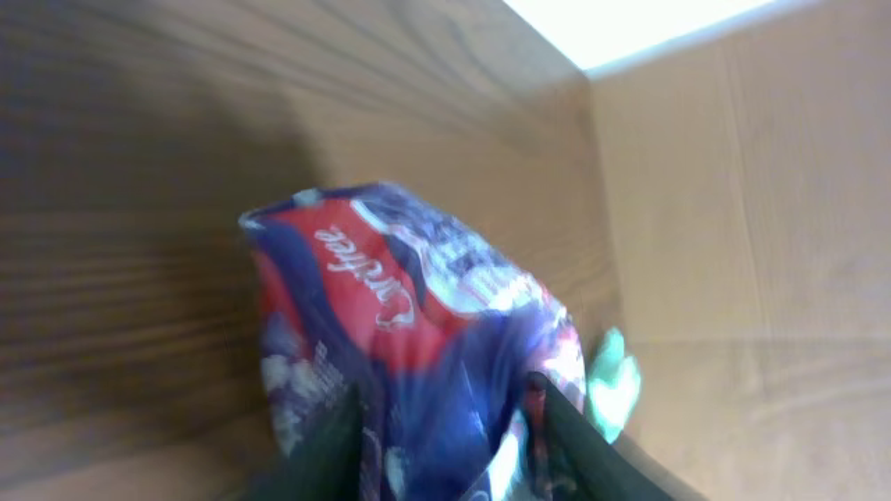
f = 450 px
(1) Lateral shift needed to align the end effector with the crinkled red-and-blue packet near (404, 306)? Give it in cm.
Solution: It comes to 0.8 cm to the left.
(2) Along the tool's pointing axis, how far past the tip is the crinkled red-and-blue packet near (404, 306)? Give it in cm.
Solution: 1.2 cm ahead.
(3) What's the end-effector-frame vertical offset between the gripper's line and the crinkled red-and-blue packet near (404, 306)? Give it in cm.
Solution: Should be 1.9 cm up.
